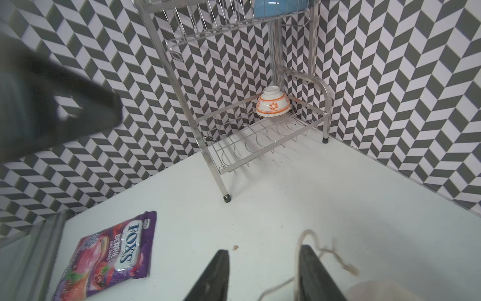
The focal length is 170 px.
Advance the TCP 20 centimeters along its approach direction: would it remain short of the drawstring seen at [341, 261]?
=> nope
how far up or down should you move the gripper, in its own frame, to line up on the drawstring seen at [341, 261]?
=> down: 17.1 centimeters
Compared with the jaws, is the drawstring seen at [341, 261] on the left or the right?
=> right
